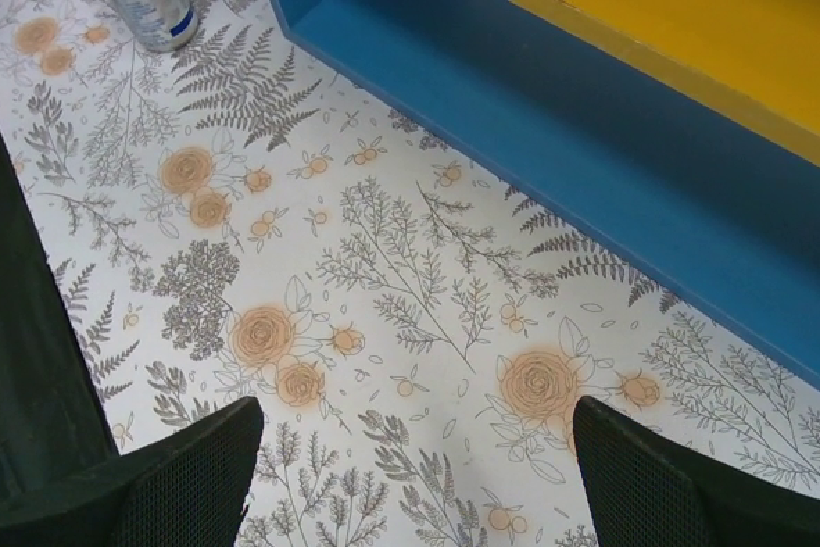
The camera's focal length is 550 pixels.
For the fingertips to be even with the yellow board at (754, 56), the arm must advance 13 cm.
The TCP must translate sideways to align with the yellow board at (754, 56), by 12 cm right.
